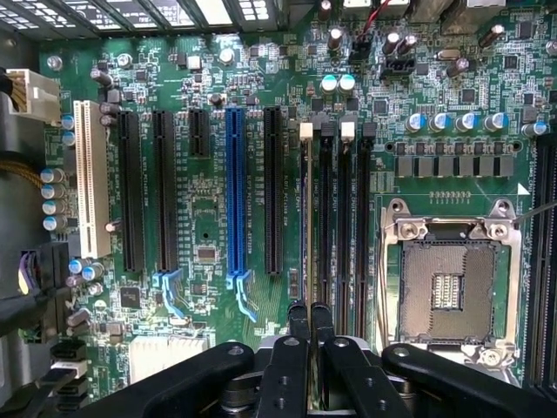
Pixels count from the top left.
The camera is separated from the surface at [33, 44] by twenty centimetres.
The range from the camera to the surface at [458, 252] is nineteen centimetres.
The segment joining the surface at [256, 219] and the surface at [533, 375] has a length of eighteen centimetres.
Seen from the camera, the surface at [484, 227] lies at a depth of eighteen centimetres.
